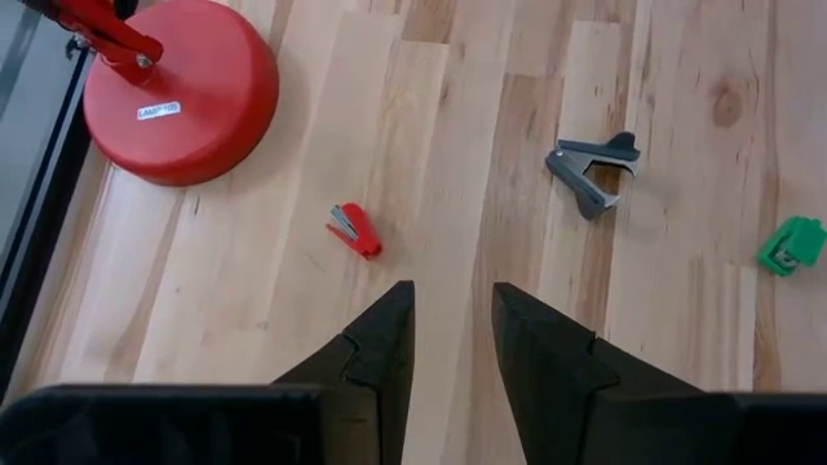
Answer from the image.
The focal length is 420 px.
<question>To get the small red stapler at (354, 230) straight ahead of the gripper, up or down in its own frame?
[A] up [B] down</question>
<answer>[B] down</answer>
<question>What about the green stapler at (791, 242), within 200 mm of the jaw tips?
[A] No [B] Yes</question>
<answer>[A] No</answer>
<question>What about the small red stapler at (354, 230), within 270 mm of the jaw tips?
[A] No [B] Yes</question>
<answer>[B] Yes</answer>
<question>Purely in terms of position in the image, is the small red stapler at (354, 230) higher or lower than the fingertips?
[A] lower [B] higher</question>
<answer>[B] higher</answer>
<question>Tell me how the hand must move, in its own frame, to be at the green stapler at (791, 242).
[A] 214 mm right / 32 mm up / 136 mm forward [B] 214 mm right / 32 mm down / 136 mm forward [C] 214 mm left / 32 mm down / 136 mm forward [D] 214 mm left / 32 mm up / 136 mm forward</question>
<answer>[B] 214 mm right / 32 mm down / 136 mm forward</answer>
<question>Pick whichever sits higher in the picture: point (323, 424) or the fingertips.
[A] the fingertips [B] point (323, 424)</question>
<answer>[A] the fingertips</answer>
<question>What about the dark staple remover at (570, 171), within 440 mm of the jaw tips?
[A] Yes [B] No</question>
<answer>[A] Yes</answer>
